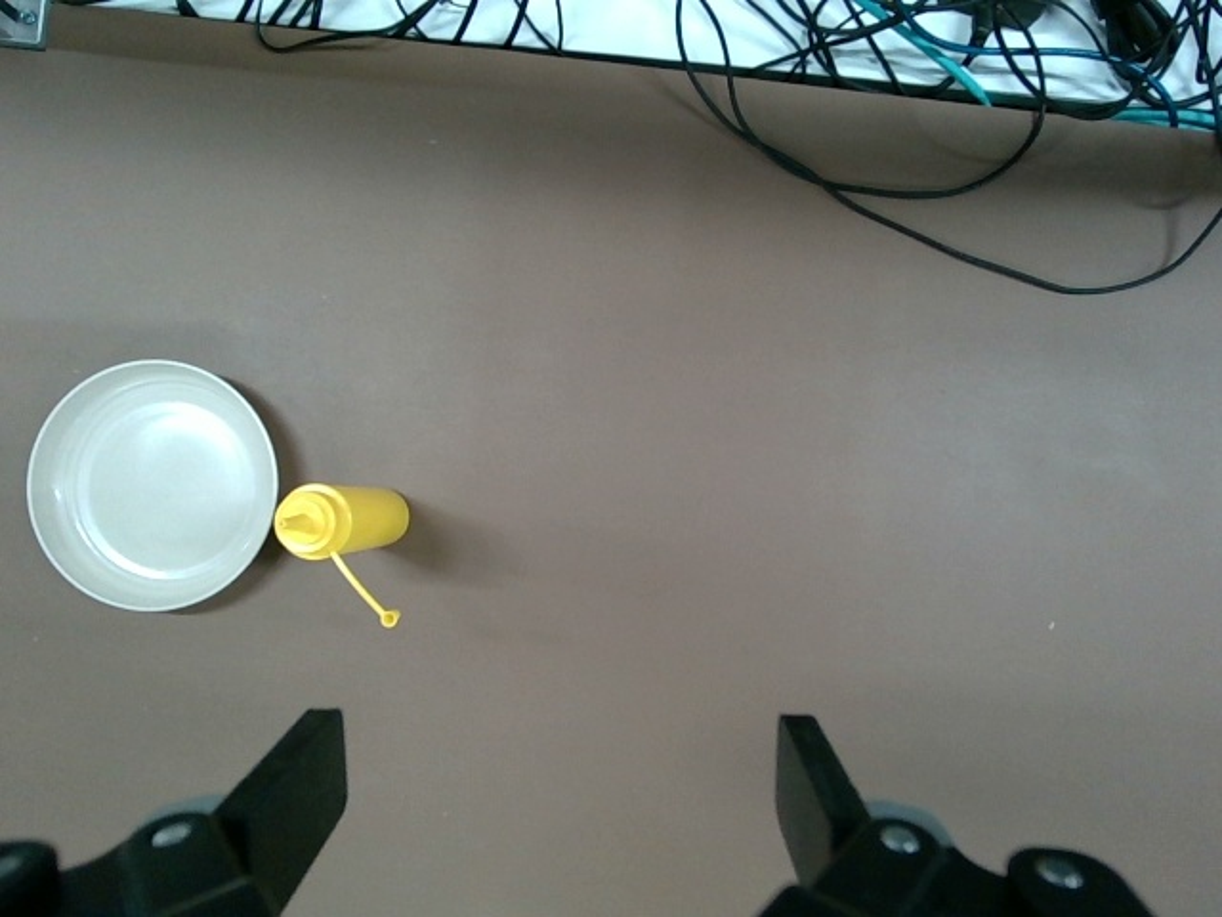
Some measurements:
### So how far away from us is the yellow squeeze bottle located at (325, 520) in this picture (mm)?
roughly 452 mm

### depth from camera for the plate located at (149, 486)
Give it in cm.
roughly 59.7 cm

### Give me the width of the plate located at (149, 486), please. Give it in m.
roughly 0.196 m

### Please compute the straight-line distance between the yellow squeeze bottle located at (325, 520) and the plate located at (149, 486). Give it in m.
roughly 0.249 m

